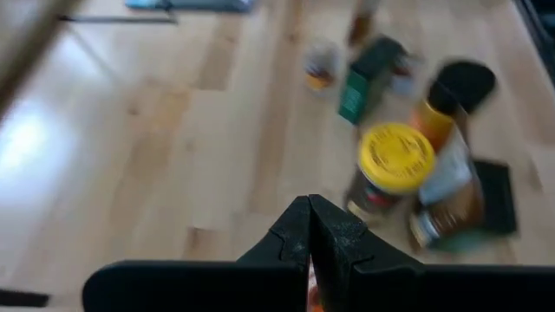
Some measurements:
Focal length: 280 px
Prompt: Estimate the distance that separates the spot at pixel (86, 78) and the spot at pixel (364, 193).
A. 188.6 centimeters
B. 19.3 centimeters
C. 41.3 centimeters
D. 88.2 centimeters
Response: C

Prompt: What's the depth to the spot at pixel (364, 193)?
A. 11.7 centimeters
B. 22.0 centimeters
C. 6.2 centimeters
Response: B

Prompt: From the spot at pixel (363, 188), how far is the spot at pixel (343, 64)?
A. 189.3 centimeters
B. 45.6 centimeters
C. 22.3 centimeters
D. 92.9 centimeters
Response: C

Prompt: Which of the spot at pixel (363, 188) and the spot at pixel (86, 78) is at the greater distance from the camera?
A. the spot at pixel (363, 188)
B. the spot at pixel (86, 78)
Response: B

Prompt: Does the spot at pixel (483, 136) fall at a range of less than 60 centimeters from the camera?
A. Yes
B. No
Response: A

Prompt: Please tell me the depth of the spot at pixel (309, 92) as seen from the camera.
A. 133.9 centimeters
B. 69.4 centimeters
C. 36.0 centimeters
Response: C

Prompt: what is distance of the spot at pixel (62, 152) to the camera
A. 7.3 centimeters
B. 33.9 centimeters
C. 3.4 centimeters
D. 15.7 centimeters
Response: B

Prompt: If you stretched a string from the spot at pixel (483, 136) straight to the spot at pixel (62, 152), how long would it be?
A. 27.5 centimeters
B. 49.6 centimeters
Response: B

